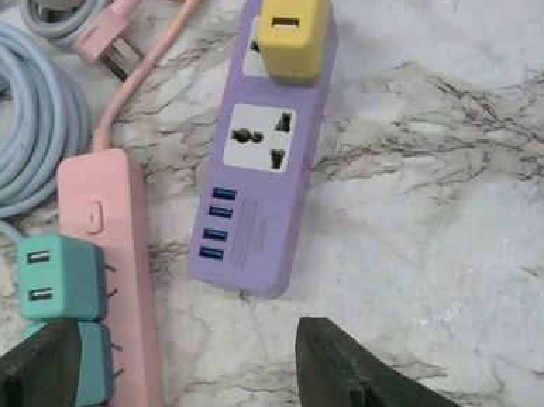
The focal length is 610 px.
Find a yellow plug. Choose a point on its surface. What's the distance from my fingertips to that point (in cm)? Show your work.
Where the fingertips would meet: at (189, 330), depth ≈ 14.9 cm
Yellow plug: at (293, 21), depth ≈ 27.2 cm
Forward = object depth − fingertip depth = 27.2 − 14.9 = 12.3 cm
Right of the fingertips ≈ 4.1 cm
Down from the fingertips ≈ -12.3 cm
Straight-line distance = √(forward² + right² + down²) = √(12.3² + 4.1² + (-12.3)²) = 17.9 cm
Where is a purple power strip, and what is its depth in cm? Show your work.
Position in the image: (268, 123)
Opposite edges: (216, 135), (315, 156)
Size in pixels = √((315 − 216)² + (156 − 135)²) = 101 px
Physical size ≈ 5.3 cm
Depth = focal length × physical size ÷ size in pixels = 610 × 5.3 ÷ 101 = 32.0 cm
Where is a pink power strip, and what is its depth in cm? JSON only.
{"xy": [102, 183], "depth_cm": 33.6}
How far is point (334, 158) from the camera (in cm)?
33.3
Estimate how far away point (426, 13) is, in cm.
33.1
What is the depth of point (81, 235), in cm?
33.5
